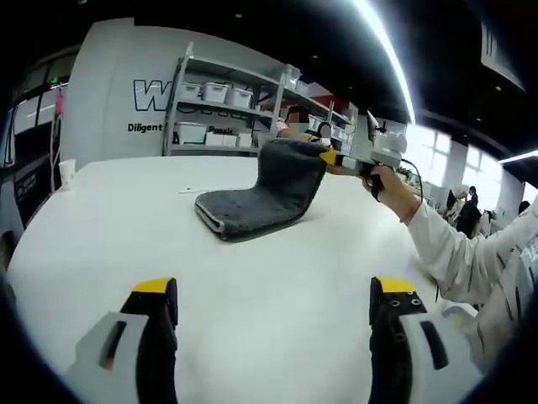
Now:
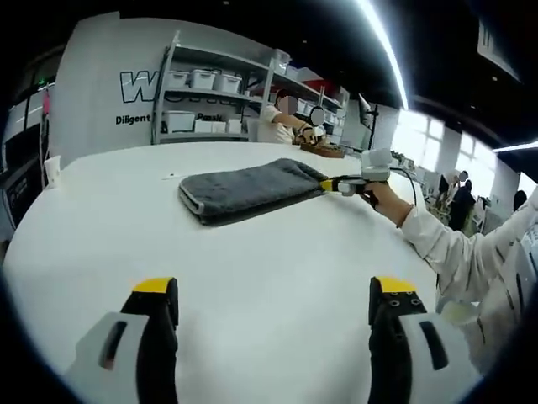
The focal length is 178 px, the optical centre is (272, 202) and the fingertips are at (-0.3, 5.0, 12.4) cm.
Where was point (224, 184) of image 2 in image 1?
[239, 202]
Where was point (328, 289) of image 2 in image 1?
[335, 299]
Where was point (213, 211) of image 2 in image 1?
[232, 230]
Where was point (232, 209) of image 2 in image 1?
[249, 227]
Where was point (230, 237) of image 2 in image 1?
[248, 254]
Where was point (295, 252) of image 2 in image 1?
[307, 267]
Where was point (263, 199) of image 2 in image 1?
[276, 218]
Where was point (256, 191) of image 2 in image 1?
[269, 210]
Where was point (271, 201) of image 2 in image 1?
[283, 220]
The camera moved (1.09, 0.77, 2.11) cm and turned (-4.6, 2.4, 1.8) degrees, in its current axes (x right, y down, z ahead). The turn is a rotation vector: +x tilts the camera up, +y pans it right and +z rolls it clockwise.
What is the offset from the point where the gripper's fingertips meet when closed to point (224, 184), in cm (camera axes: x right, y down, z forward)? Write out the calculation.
In image 1: (239, 202)
Lens distortion: small
Without the rotation = (239, 202) rotated by (4.6, -2.4, -1.8) degrees = (231, 189)
Parallax in x = 231 - 224 = 7 px, too small to triangulate
Depth by eye ≈ 33.6 cm
Right of the camera ≈ -9.3 cm
Down from the camera ≈ -3.4 cm
Offset = (right, down, depth) - fingertips = (-9.3, -3.4, 33.6) - (-0.3, 5.0, 12.4) = (-9.0, -8.4, 21.2) cm
Is that point where the fingertips would close? no
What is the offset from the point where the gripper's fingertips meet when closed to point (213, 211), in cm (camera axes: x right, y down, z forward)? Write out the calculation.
In image 1: (232, 230)
Lens distortion: too large to triangulate
Depth by eye ≈ 25.0 cm
Right of the camera ≈ -8.8 cm
Down from the camera ≈ 1.4 cm
Offset = (right, down, depth) - fingertips = (-8.8, 1.4, 25.0) - (-0.3, 5.0, 12.4) = (-8.5, -3.6, 12.6) cm
Is that point where the fingertips would close? no
